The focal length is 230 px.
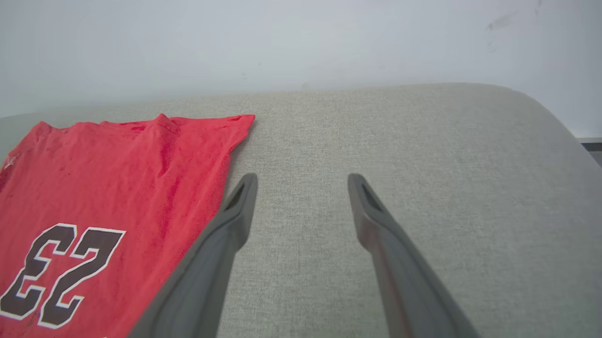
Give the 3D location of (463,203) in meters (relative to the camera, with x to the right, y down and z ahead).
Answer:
(0.147, 0.033, 0.204)

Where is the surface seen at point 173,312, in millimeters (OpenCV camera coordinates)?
(-31, 36, 55)

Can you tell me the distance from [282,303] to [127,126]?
317mm

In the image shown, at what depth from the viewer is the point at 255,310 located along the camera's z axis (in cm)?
16.3

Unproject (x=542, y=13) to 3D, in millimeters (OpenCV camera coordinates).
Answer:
(415, -261, 360)

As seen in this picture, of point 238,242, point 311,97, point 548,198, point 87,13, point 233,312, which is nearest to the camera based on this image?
point 238,242

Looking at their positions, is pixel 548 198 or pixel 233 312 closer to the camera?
pixel 233 312

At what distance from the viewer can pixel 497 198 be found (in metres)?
0.20

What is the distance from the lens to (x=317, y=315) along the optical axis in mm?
159

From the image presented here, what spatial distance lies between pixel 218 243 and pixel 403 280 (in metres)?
0.06

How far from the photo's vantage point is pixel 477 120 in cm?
27.1

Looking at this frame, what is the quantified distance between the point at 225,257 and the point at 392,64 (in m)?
0.49

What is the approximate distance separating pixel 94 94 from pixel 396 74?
696 mm

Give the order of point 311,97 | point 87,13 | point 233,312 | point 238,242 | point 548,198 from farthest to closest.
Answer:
point 87,13
point 311,97
point 548,198
point 233,312
point 238,242

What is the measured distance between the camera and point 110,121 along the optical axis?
0.34 m

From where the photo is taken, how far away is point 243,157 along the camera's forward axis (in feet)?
0.83

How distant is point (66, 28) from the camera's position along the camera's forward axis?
415mm

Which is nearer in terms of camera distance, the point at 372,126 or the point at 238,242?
the point at 238,242

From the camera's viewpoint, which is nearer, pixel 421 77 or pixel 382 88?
pixel 382 88

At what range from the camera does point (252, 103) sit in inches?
13.02

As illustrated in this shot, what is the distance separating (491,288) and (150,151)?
1.158ft

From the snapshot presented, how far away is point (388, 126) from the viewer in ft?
0.89

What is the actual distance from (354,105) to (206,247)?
10.92 inches
